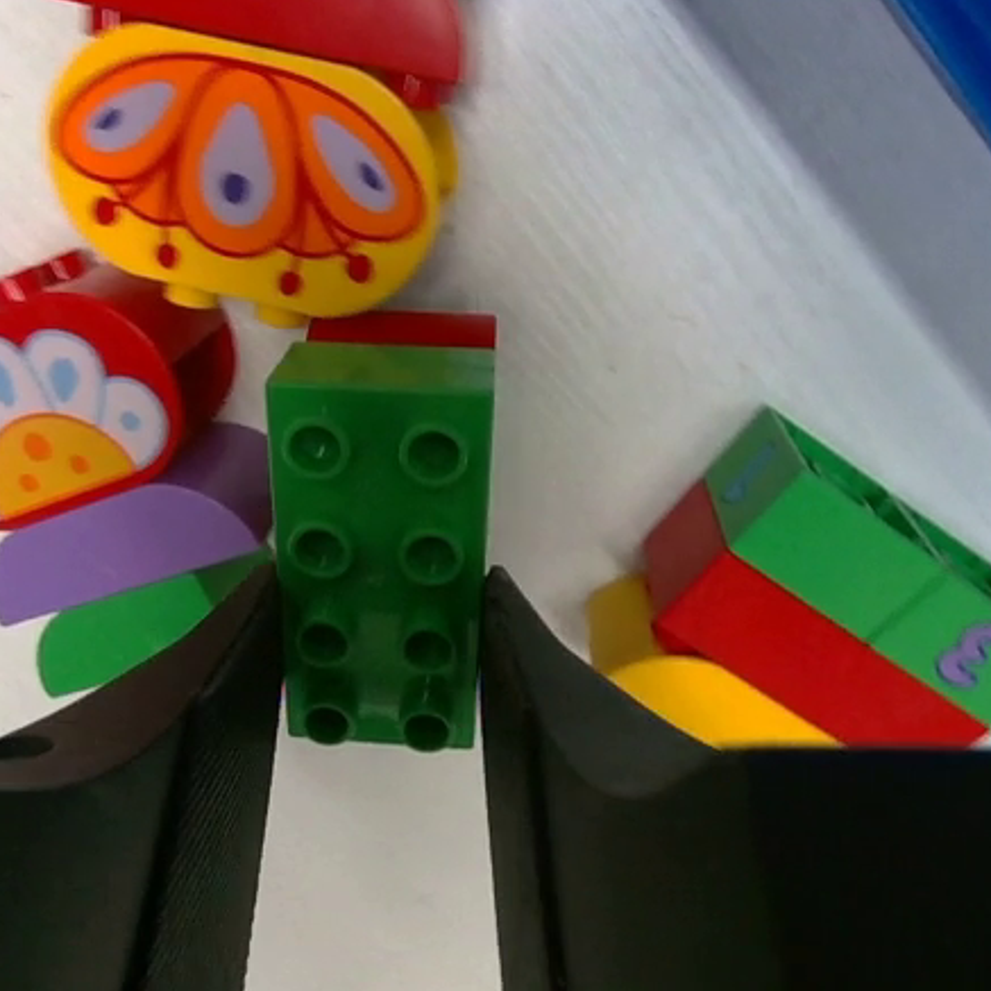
Please check if the green block at pixel x=379, y=427's width goes beyond 0.06 metres.
No.
Estimate the physical length of the green block at pixel x=379, y=427 from the picture. In meters, please. Round it.
Approx. 0.06 metres.
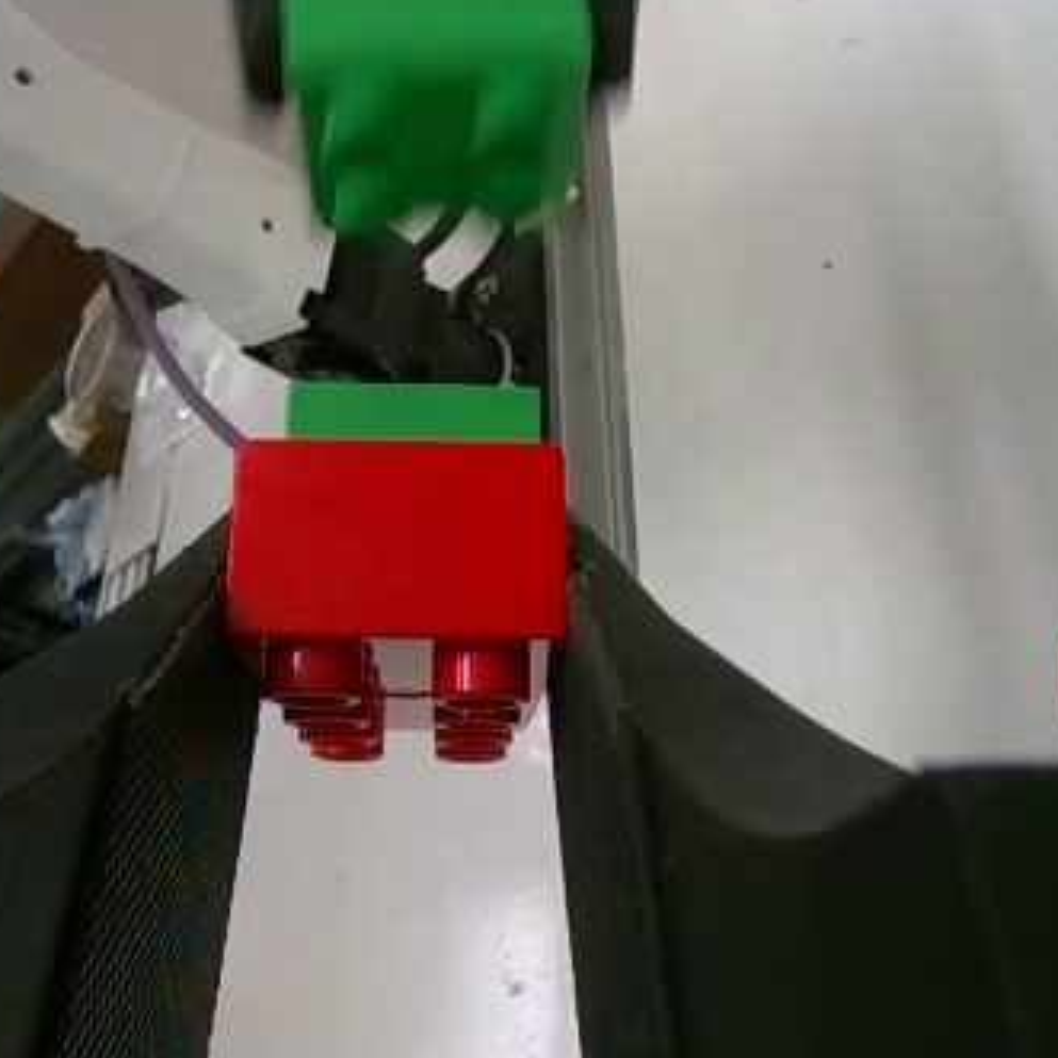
Please check if the red lego at pixel x=394, y=564's width goes beyond 0.077 metres.
No.
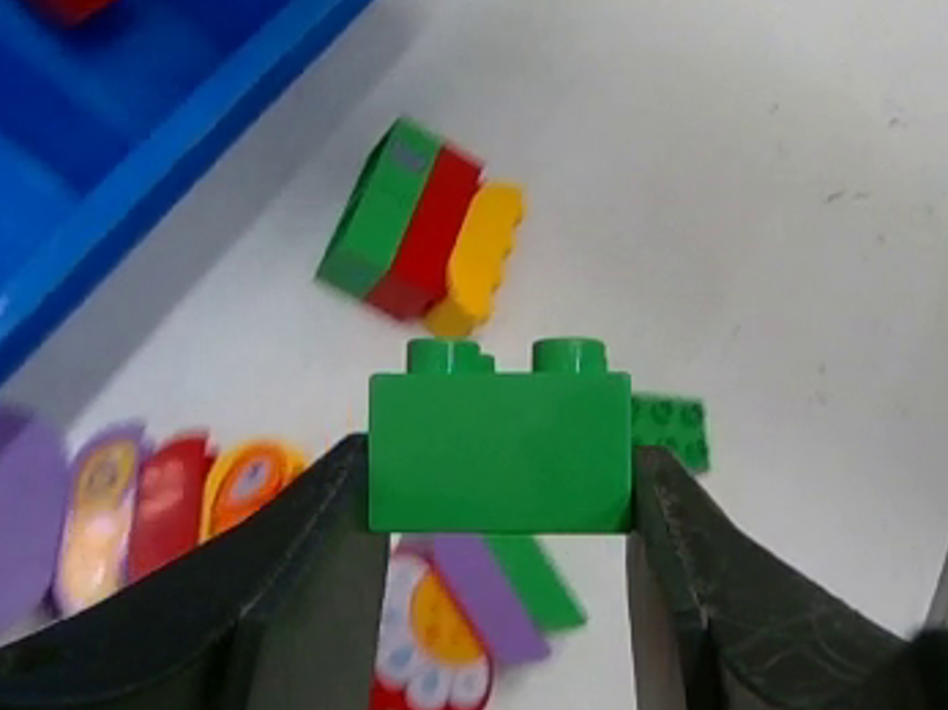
Please check if the green lego at pixel x=490, y=451's width goes beyond 0.03 metres.
No.
